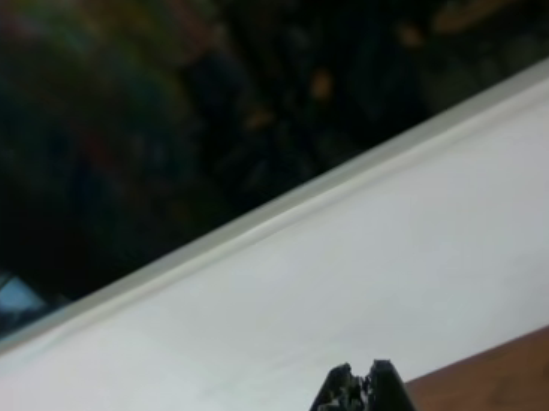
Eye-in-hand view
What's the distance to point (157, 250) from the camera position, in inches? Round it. 32in or so.
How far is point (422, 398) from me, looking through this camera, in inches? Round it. Roughly 29in from the viewpoint.
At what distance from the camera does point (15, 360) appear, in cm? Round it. Roughly 83cm.
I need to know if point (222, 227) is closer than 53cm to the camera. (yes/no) No.
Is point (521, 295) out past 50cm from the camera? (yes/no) Yes.
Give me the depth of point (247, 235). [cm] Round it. The depth is 68cm.
